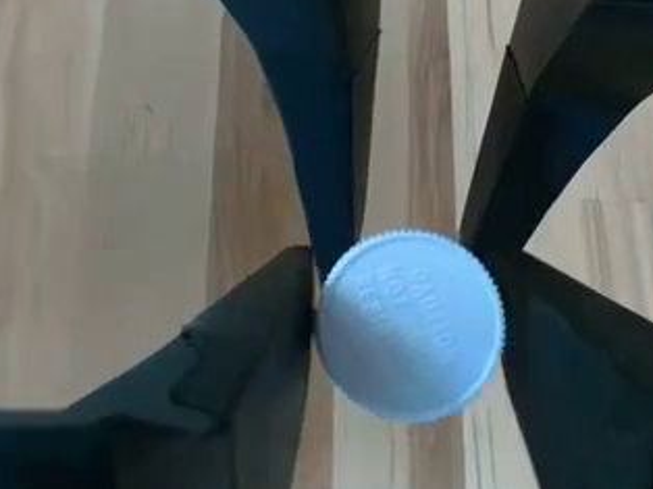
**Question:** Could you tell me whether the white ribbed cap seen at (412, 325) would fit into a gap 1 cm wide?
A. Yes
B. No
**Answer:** B

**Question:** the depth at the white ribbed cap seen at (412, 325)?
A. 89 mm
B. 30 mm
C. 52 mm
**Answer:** A

